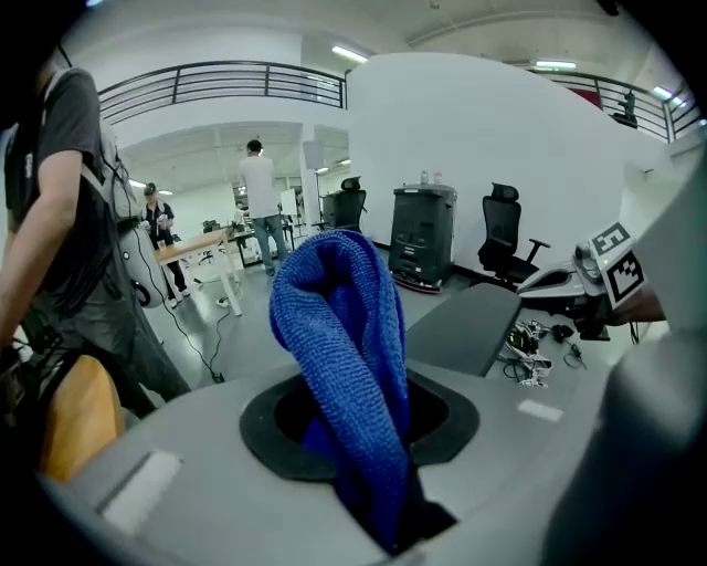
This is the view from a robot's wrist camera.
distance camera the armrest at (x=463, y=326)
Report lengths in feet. 0.5 feet
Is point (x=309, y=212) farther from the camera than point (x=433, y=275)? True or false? True
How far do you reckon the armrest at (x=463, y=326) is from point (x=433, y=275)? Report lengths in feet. 5.1 feet
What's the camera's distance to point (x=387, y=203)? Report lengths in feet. 8.3 feet
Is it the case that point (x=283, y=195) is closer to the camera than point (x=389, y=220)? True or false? False
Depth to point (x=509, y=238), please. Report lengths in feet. 4.2 feet
